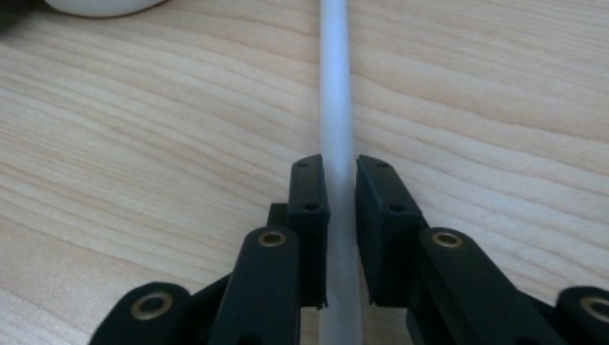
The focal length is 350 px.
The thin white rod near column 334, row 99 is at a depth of 123mm.
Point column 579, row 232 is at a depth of 117mm.
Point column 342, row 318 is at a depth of 85mm.
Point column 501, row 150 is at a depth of 131mm.
